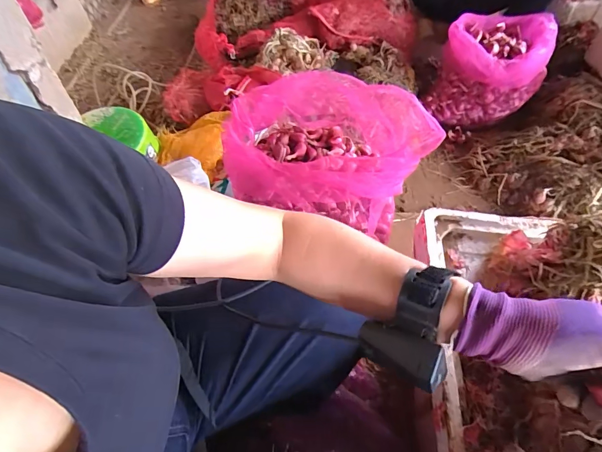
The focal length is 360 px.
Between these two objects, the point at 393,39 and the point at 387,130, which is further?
the point at 393,39

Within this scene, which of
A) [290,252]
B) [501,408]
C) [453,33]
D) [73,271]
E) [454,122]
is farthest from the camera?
[454,122]

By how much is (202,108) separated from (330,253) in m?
0.949

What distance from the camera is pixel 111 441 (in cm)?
23.3

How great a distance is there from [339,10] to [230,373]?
1304mm

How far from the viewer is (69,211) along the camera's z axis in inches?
7.74

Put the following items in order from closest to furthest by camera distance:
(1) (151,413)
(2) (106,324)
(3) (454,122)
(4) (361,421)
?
(2) (106,324) → (1) (151,413) → (4) (361,421) → (3) (454,122)

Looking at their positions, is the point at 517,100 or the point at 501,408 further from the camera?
the point at 517,100

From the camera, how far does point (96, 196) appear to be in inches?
8.26

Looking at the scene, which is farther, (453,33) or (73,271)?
(453,33)

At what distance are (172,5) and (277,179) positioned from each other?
1725 millimetres

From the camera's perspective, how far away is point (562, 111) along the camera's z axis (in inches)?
45.05

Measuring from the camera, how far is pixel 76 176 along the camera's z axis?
7.90 inches

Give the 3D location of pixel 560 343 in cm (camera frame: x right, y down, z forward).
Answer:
(17.9, 8.1, 24.9)

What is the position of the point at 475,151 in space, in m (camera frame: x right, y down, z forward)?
(0.581, -0.249, 1.203)

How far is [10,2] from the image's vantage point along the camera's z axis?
535 mm

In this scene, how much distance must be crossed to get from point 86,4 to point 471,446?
211.2 centimetres

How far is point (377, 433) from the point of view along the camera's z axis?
0.528 m

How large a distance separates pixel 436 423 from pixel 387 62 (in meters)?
1.231

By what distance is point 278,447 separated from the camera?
0.584m

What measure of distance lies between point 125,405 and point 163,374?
3.4 centimetres

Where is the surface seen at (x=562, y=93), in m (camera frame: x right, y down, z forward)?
(0.854, -0.433, 1.185)

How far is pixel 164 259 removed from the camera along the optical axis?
0.896 feet
